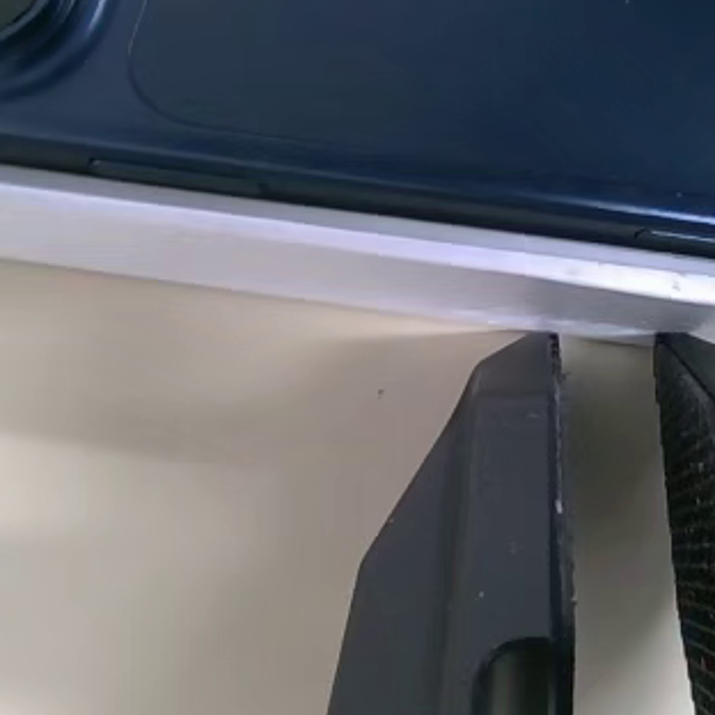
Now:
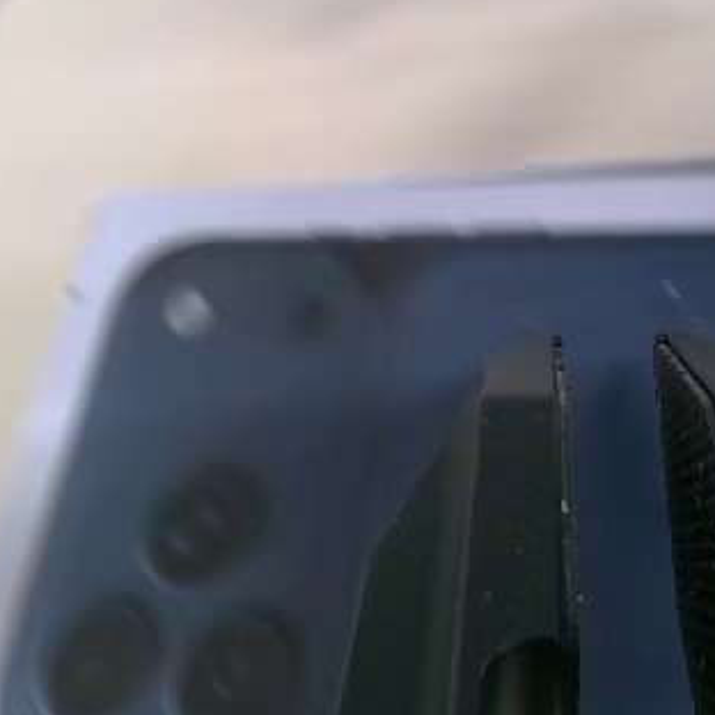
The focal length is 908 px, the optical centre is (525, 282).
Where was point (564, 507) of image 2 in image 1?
on the gripper
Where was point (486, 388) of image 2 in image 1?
on the gripper
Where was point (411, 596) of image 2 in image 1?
on the gripper
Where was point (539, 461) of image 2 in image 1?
on the gripper
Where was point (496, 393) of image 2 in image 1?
on the gripper
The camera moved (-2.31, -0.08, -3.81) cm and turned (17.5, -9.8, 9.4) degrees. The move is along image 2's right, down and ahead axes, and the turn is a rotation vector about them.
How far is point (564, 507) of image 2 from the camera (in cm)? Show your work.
In image 1: it moves with the camera, so can't triangulate
Estimated depth ≈ 6.7 cm
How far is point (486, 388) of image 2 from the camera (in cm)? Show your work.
In image 1: it moves with the camera, so can't triangulate
Estimated depth ≈ 7.9 cm
